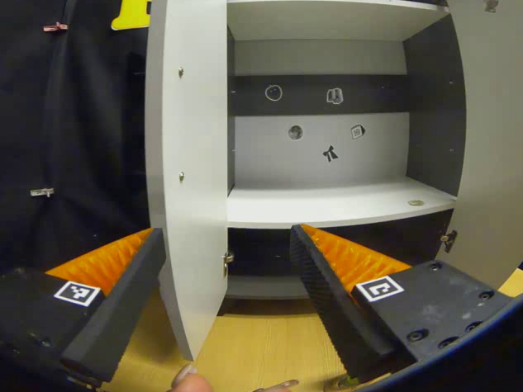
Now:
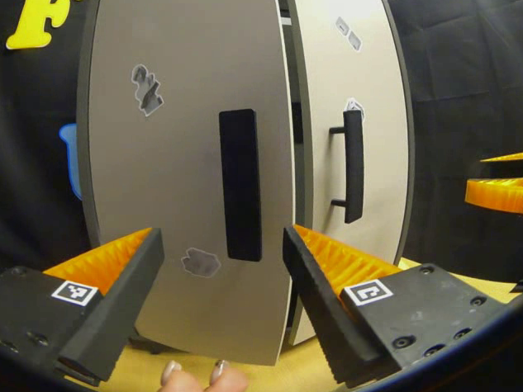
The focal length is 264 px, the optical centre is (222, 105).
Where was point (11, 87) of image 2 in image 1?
[119, 64]
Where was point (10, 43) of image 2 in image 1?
[115, 25]
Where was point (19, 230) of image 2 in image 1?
[116, 193]
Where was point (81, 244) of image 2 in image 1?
hidden
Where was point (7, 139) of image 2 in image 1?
[114, 109]
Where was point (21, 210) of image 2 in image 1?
[121, 174]
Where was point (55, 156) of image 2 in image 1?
hidden
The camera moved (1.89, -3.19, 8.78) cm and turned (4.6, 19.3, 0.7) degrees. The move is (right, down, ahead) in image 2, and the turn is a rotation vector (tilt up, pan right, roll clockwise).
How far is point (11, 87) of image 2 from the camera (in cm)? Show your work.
Match in image 1: (119, 64)
Lens distortion: too large to triangulate
Depth ~ 65.8 cm
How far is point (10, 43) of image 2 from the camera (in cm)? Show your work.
Match in image 1: (115, 25)
Lens distortion: too large to triangulate
Depth ~ 65.8 cm
